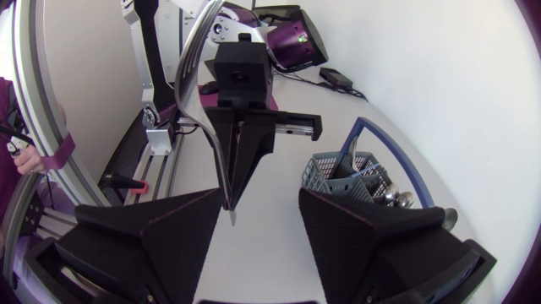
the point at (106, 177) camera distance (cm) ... 30
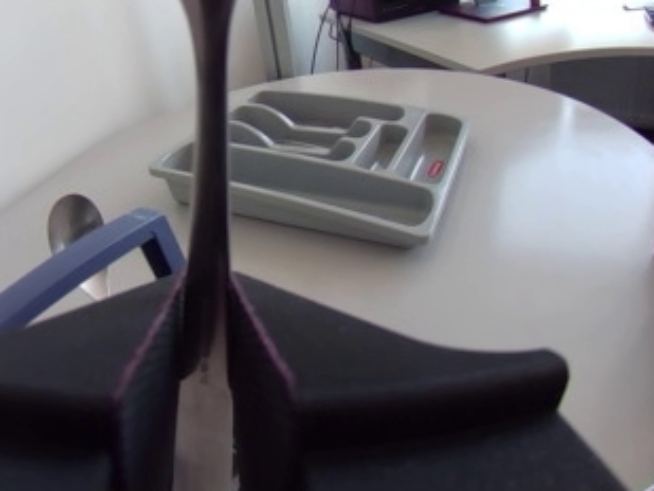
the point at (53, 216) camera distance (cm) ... 26
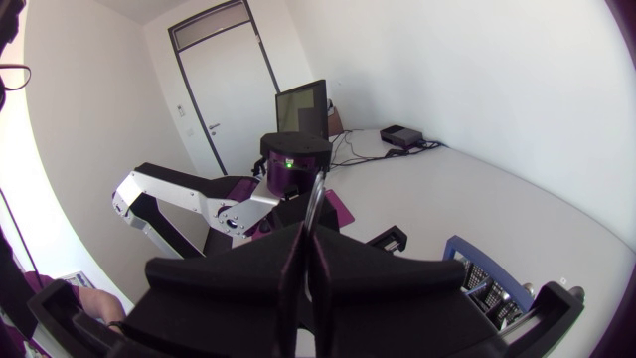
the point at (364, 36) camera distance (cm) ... 118
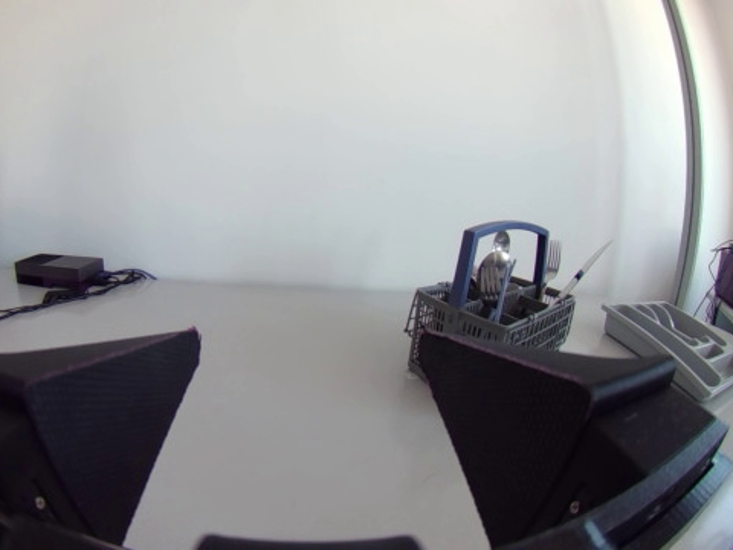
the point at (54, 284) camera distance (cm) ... 56
